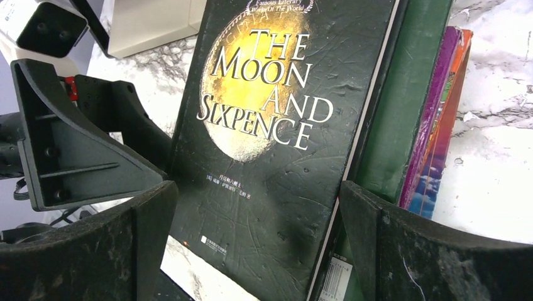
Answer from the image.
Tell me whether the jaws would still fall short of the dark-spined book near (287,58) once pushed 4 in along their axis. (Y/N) N.
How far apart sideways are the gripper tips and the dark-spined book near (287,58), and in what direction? Right 1.9 cm.
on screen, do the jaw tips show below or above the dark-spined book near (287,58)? Below.
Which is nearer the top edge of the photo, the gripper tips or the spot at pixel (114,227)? The gripper tips.
